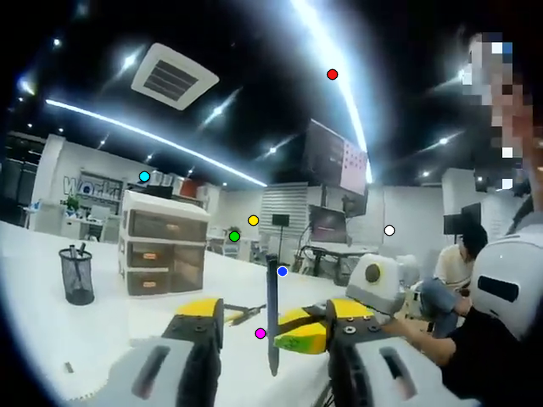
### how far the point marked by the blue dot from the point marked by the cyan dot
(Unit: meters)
approximately 5.33 meters

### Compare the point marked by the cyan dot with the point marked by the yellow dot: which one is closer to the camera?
the point marked by the cyan dot

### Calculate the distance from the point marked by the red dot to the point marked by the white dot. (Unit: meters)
approximately 4.06 meters

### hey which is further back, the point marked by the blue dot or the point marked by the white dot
the point marked by the white dot

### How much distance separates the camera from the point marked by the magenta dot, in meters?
approximately 0.28 meters

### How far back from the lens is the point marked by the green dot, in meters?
approximately 4.05 meters

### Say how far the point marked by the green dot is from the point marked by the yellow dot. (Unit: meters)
approximately 1.83 meters

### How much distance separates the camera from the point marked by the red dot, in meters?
approximately 1.61 meters

